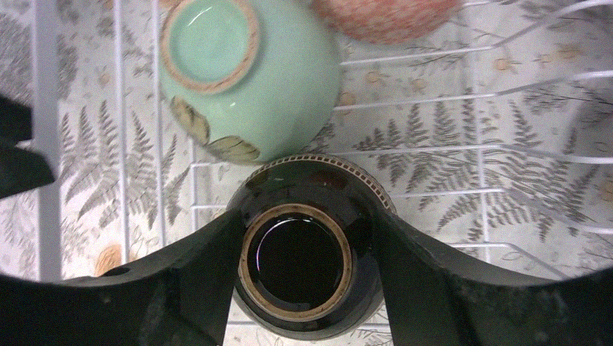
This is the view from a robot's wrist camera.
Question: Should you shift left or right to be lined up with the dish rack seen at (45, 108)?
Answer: left

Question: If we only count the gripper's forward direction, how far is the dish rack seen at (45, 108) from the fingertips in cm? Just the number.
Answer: 2.6

